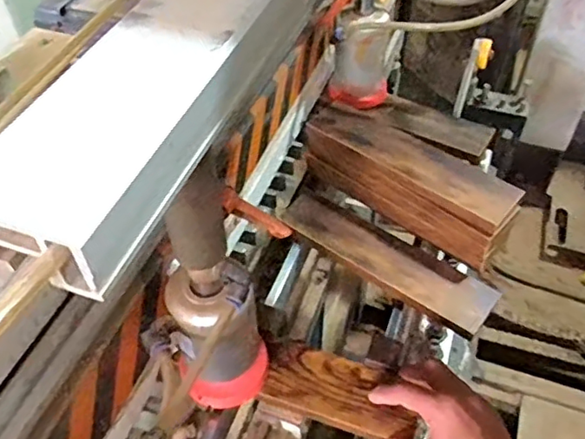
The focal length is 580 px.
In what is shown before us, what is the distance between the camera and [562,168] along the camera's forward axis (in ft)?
6.359

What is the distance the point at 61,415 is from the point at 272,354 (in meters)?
0.208

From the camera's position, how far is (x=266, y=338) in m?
0.565

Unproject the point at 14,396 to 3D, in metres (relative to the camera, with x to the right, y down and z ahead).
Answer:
(-0.159, 0.101, 0.333)

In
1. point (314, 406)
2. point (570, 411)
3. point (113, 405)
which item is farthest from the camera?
point (570, 411)

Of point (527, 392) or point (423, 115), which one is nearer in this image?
point (423, 115)

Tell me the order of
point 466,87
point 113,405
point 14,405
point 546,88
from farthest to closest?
point 546,88 → point 466,87 → point 113,405 → point 14,405

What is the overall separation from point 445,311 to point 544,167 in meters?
1.507

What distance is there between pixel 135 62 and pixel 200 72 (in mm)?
34

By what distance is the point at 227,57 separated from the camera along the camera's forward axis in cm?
29.0

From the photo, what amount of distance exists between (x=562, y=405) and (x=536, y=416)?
6.0 cm

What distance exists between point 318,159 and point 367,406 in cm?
31.4

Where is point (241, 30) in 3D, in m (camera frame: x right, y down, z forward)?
(-0.027, -0.099, 0.306)

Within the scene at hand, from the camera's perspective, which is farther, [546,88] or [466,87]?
[546,88]

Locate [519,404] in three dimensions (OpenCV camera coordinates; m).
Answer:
(0.503, 0.411, 1.290)

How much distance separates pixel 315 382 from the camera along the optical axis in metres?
0.540

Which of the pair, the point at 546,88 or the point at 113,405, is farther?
the point at 546,88

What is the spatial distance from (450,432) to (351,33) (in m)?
0.496

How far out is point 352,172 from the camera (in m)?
0.686

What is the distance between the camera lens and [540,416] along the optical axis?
1.269 meters

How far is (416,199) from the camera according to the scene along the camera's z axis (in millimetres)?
638

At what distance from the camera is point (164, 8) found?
320 mm

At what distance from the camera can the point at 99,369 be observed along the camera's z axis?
0.434 metres
